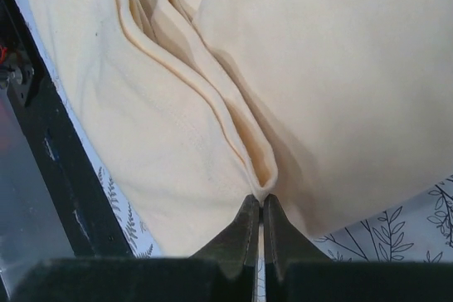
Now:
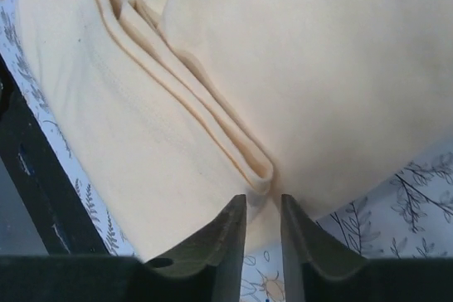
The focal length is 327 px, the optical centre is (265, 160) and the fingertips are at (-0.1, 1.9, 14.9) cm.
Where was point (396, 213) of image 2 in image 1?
[432, 225]
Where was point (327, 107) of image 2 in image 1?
[366, 109]
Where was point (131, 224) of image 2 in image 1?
[151, 216]
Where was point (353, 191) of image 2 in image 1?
[387, 199]
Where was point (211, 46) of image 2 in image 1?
[248, 40]
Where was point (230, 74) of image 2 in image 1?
[264, 71]
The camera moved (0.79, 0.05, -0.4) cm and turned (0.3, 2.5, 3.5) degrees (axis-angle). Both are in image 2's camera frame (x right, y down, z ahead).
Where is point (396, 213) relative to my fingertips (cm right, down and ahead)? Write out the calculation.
Match in image 1: (432, 225)
Lens distortion: small
With the camera's turn undone = (432, 225) rotated by (-0.3, -2.5, -3.5) degrees = (418, 216)
Shift in x = 418 - 396 = 22 px
Pixels from centre = 418 - 265 = 153 px
Depth = (focal length × move right - pixels from centre × move ahead) / shift = (327 × 0.79 - 153 × (-0.4)) / 22 = (258.33 - (-61.2)) / 22 = 319.53 / 22 = 14.5 cm
Right of the camera = (x - centre x) × depth / focal length = (396 - 265) × 14.5 / 327 = 5.8 cm
Down from the camera = (y - centre y) × depth / focal length = (213 - 160) × 14.5 / 327 = 2.4 cm
Offset = (right, down, depth) - fingertips = (5.8, 2.4, 14.5) - (-0.1, 1.9, 14.9) = (5.9, 0.5, -0.4) cm
Would closing now pinch that exact spot? no
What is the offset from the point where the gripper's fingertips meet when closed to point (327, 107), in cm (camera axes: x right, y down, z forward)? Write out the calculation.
Match in image 1: (366, 109)
Lens distortion: small
With the camera's turn undone = (366, 109) rotated by (-0.3, -2.5, -3.5) degrees = (347, 106)
Shift in x = 347 - 327 = 20 px
Pixels from centre = 347 - 265 = 82 px
Depth = (focal length × move right - pixels from centre × move ahead) / shift = (327 × 0.79 - 82 × (-0.4)) / 20 = (258.33 - (-32.8)) / 20 = 291.13 / 20 = 14.6 cm
Right of the camera = (x - centre x) × depth / focal length = (327 - 265) × 14.6 / 327 = 2.8 cm
Down from the camera = (y - centre y) × depth / focal length = (107 - 160) × 14.6 / 327 = -2.4 cm
Offset = (right, down, depth) - fingertips = (2.8, -2.4, 14.6) - (-0.1, 1.9, 14.9) = (2.9, -4.3, -0.3) cm
Would closing now pinch that exact spot? no
